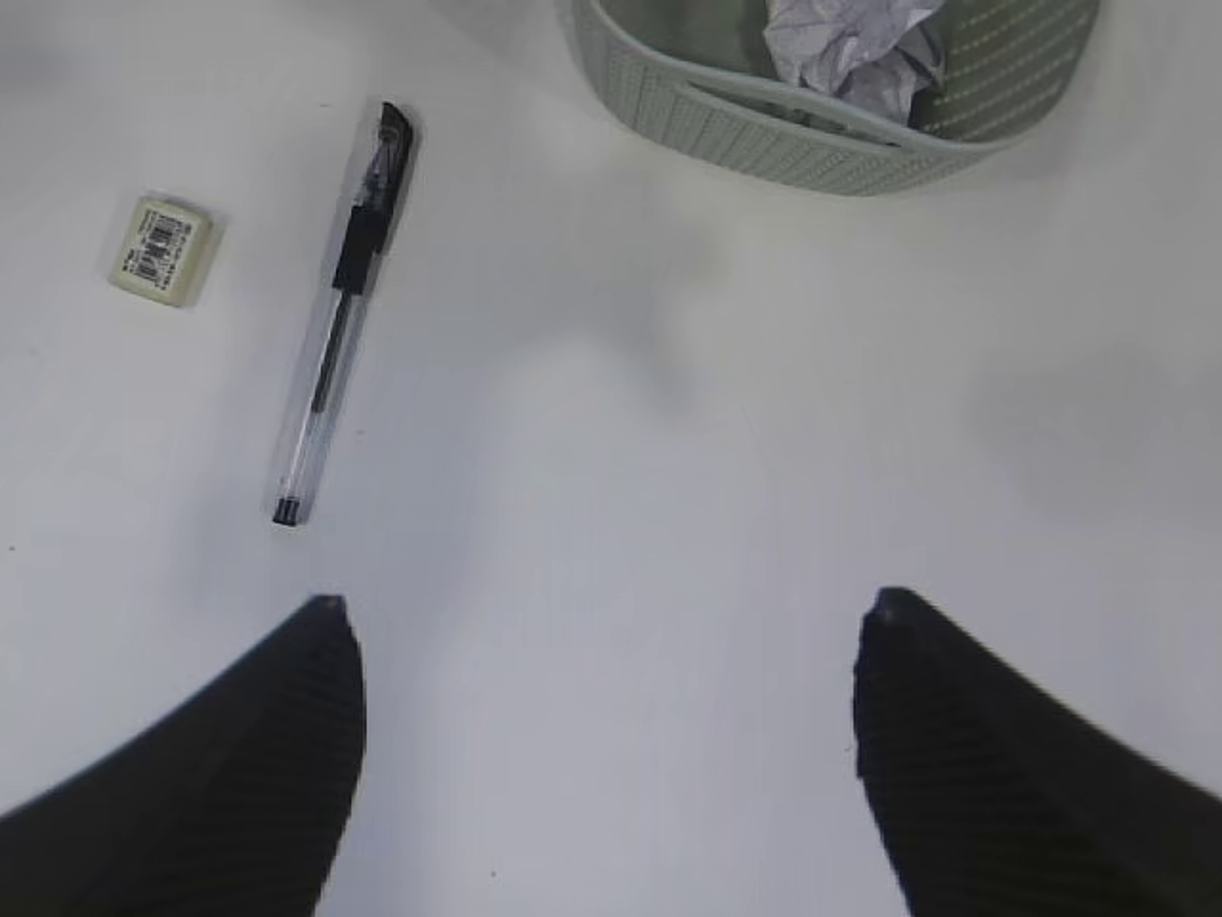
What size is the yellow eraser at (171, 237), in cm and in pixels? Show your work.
Real size: about 3.4 cm
Edge pixels: (149, 298), (185, 203)
Size in the image = sqrt((185 - 149)^2 + (298 - 203)^2) = 102 px
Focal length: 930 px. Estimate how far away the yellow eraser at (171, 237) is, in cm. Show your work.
Depth = focal length * real size / size in the image = 930 * 3.4 / 102 = 31.0 cm
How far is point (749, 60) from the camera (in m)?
0.350
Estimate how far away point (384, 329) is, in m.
0.332
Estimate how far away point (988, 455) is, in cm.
34.9
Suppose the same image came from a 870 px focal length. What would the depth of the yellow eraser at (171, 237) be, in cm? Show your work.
Depth = focal length * real size / size in the image = 870 * 3.4 / 102 = 29.0 cm
